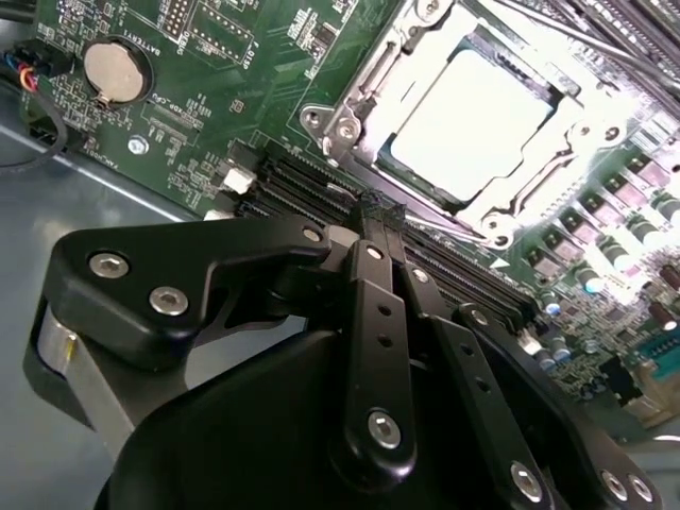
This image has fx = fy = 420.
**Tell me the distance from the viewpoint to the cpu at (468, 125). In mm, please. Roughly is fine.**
~145 millimetres

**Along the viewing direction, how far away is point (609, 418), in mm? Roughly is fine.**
~215 millimetres

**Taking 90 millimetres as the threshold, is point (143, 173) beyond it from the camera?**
Yep

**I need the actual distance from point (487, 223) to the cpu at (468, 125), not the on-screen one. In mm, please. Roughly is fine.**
~43 millimetres

